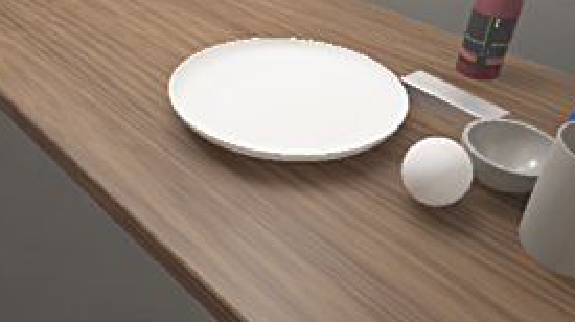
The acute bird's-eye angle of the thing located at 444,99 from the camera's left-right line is 49 deg.
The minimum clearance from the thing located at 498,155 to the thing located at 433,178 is 0.010m.
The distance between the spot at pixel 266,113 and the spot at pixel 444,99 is 0.191m.
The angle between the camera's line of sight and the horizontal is 36 deg.
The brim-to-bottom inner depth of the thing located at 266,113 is 0.025m.
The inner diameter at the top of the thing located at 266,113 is 0.244m.
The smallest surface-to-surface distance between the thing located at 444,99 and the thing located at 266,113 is 0.012m.
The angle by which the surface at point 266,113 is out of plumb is 90 deg.
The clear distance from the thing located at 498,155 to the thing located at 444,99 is 0.020m.
